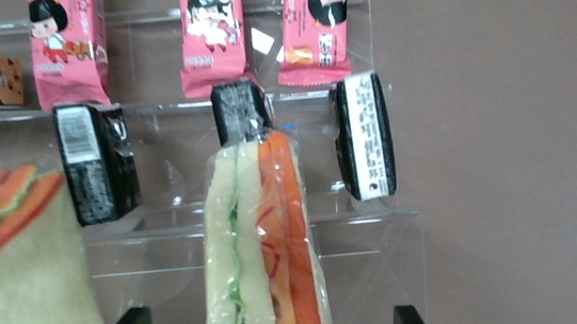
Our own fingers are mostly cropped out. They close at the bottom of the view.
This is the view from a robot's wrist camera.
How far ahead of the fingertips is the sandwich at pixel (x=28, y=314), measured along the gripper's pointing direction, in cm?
about 2.4 cm

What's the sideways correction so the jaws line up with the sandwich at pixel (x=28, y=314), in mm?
left: 112 mm

